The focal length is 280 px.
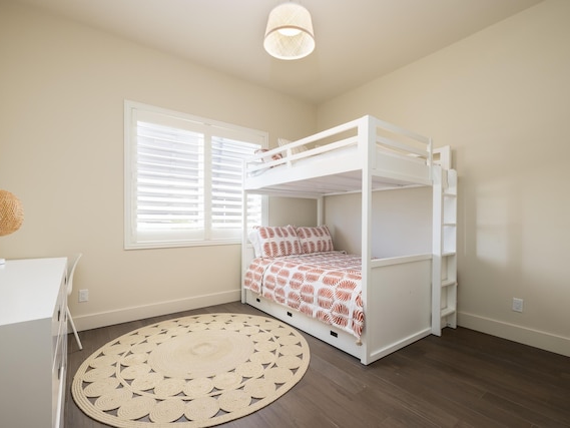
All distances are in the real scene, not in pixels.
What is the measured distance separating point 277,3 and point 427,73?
1.71 m

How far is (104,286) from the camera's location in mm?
2538

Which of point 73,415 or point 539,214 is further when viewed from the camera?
point 539,214

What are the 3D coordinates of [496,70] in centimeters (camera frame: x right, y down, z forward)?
(185, -125, 248)

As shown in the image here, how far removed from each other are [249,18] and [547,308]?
11.0 ft

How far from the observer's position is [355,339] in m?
2.02

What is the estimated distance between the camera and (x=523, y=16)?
91.9 inches

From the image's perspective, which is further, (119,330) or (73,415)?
(119,330)

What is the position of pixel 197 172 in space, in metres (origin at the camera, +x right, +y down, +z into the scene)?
(-0.96, -0.45, 3.07)

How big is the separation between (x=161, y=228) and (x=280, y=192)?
1.40 metres

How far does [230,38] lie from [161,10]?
24.4 inches

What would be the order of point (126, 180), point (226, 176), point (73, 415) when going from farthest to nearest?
point (226, 176)
point (126, 180)
point (73, 415)

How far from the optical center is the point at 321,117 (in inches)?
165

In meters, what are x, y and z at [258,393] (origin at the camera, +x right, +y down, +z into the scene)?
(-0.15, 1.01, 1.58)

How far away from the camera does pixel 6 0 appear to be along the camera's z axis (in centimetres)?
215

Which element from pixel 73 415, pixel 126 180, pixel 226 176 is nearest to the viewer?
pixel 73 415

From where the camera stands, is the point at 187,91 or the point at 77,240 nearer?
the point at 77,240

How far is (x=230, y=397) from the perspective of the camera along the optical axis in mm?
1546

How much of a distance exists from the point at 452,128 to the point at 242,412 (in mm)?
2925

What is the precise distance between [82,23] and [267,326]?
3.14 metres

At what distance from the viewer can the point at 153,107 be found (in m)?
2.79

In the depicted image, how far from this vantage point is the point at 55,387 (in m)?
0.95

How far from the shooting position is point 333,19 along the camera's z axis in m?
2.41
